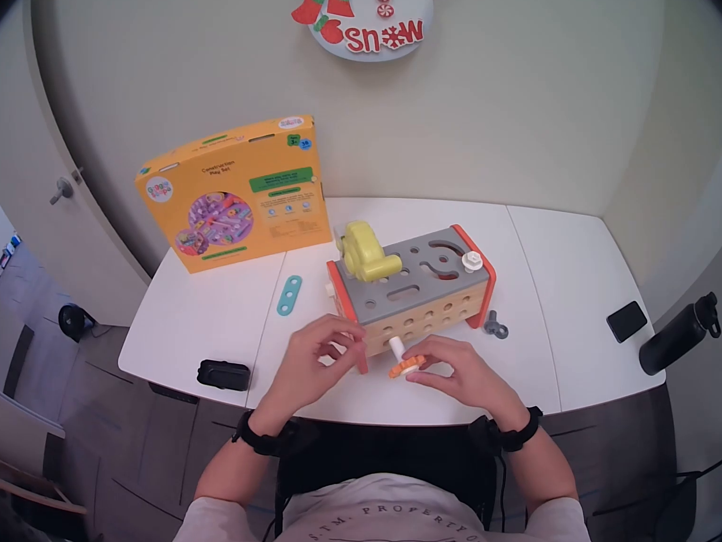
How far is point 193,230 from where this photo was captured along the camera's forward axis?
0.592 metres

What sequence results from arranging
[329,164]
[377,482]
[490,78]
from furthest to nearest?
[490,78] > [329,164] > [377,482]

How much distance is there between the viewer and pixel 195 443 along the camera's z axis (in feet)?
3.224

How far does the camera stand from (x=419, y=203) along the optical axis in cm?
85.0

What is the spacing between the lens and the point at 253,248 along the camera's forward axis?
0.680 meters

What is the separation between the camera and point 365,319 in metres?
0.405

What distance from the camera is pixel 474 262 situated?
41.7cm

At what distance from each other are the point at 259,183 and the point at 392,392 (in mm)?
481

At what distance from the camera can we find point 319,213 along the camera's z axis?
0.644 m

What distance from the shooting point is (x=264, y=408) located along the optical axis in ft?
1.059

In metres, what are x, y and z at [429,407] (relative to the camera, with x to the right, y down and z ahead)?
(0.125, 0.250, 0.480)

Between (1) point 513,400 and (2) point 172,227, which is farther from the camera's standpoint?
(2) point 172,227

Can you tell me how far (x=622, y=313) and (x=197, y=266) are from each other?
1.134 m

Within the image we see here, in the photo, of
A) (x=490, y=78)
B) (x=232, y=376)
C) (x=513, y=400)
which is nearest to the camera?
(x=513, y=400)

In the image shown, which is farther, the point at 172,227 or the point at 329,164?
the point at 329,164

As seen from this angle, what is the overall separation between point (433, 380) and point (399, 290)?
14.1cm

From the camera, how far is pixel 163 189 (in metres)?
0.492

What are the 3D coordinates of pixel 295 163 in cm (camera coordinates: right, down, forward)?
(-12.8, -21.1, 53.1)

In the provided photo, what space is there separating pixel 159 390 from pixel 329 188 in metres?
0.667

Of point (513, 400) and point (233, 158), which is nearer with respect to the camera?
point (513, 400)

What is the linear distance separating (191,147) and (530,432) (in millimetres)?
765

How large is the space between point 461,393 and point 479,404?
3.1 centimetres

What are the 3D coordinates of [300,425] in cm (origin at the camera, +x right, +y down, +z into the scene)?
(-8.5, 21.5, 35.9)
